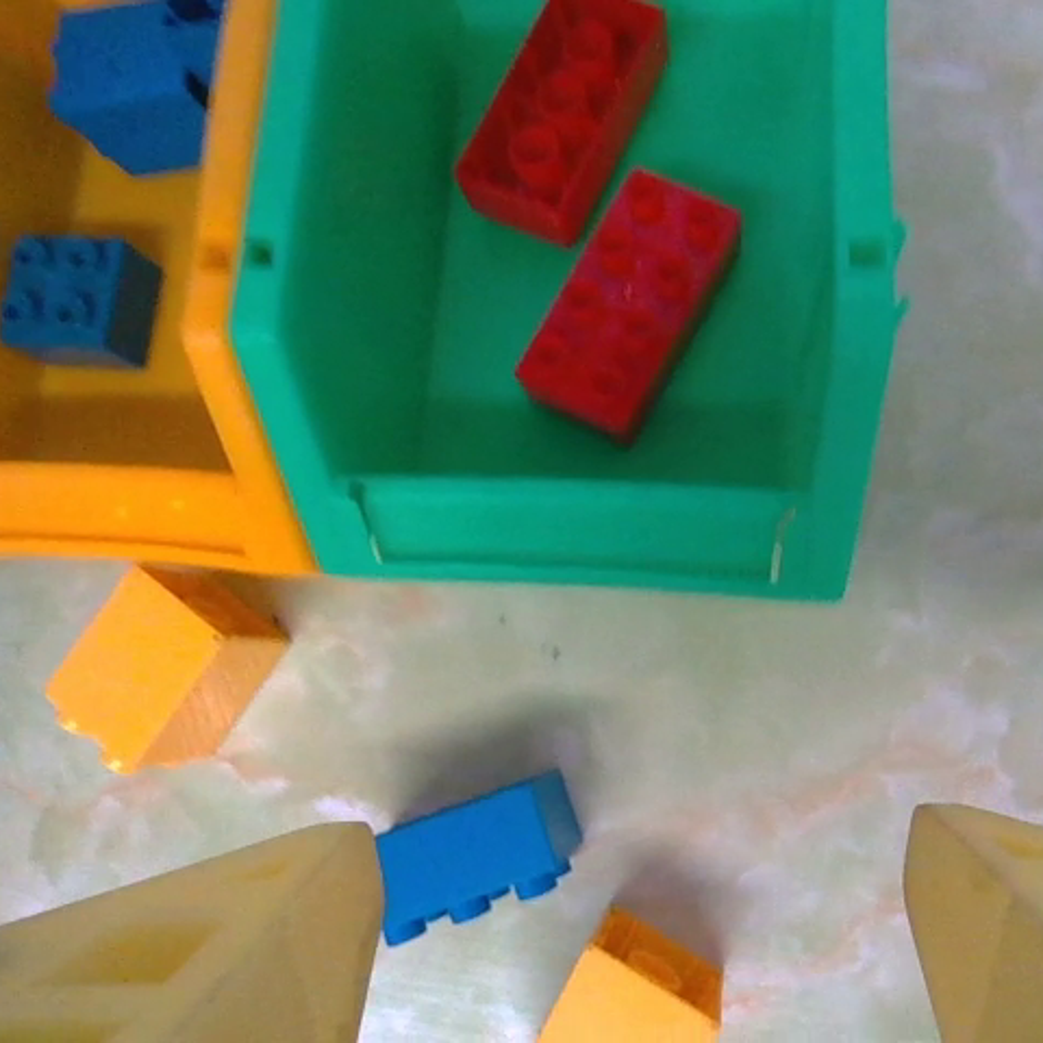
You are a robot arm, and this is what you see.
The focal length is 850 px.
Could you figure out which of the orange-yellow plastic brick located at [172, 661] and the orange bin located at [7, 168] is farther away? The orange bin
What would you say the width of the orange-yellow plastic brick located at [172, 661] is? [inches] 1.7in
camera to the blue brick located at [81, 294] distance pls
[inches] 9.1in
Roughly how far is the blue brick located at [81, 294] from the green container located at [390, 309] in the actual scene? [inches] 3.8in
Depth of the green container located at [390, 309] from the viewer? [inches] 8.1in
